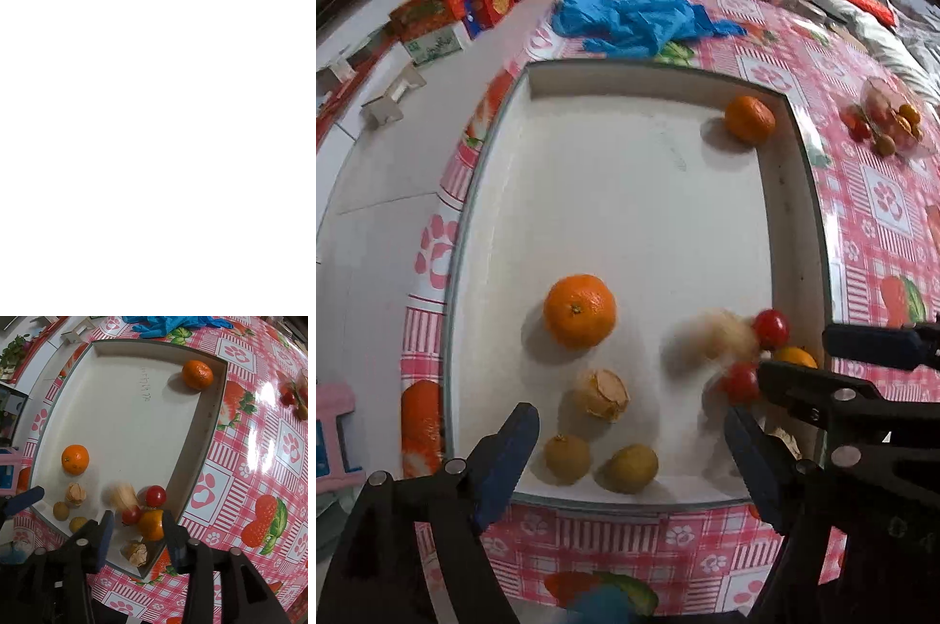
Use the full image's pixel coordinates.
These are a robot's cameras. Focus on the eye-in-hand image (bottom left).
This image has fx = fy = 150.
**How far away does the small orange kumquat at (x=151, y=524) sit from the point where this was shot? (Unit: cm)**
14.0 centimeters

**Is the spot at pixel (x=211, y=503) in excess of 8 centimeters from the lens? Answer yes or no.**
yes

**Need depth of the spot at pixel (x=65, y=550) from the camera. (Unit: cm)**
6.5 centimeters

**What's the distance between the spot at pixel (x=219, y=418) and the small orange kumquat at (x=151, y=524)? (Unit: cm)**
14.9 centimeters

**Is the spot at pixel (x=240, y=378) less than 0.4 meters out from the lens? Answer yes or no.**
yes

